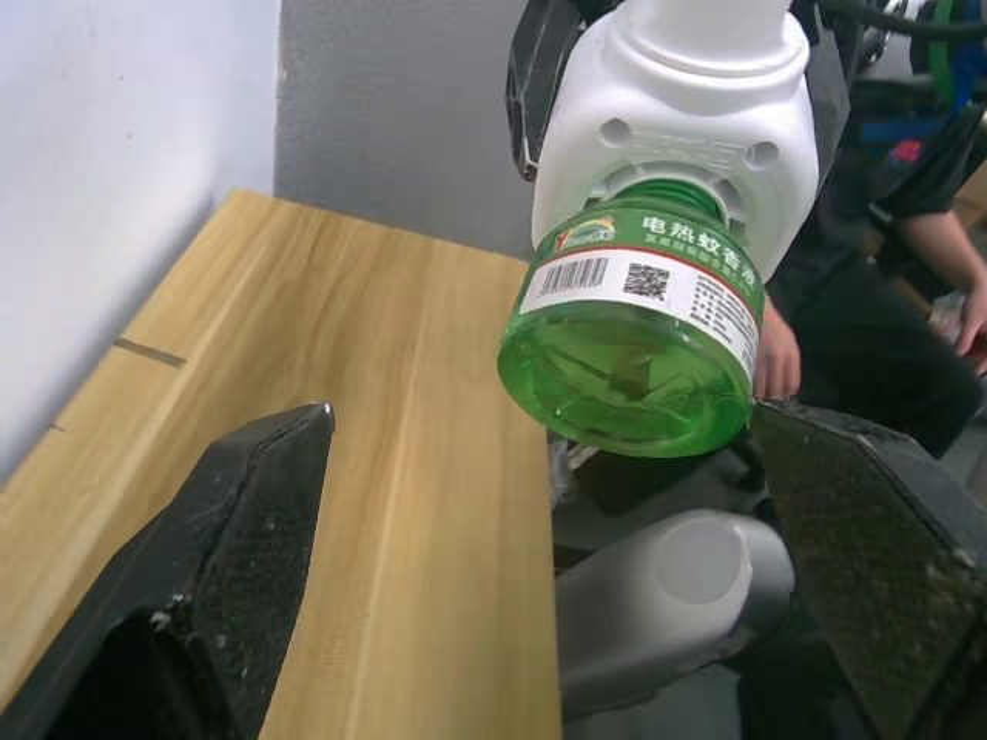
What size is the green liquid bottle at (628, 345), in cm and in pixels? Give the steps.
True span ≈ 5.0 cm
Edge pixels: (617, 452), (647, 182)
Span in pixels = sqrt((647 - 617)^2 + (452 - 182)^2) = 272 px
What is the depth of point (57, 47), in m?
0.298
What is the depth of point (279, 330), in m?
0.427
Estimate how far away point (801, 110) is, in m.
0.106
